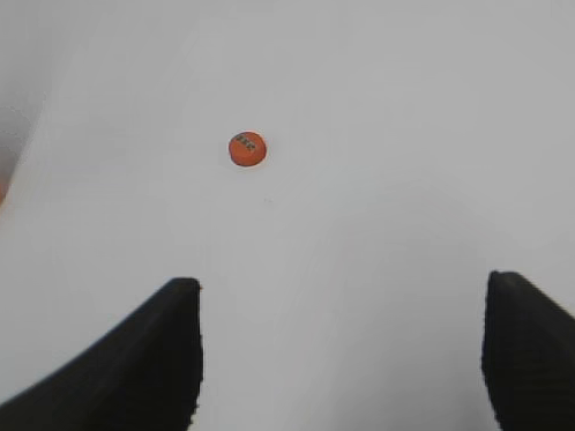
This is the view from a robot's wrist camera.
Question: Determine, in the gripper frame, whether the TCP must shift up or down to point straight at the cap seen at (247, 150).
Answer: Down.

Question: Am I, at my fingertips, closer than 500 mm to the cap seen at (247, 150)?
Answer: Yes.

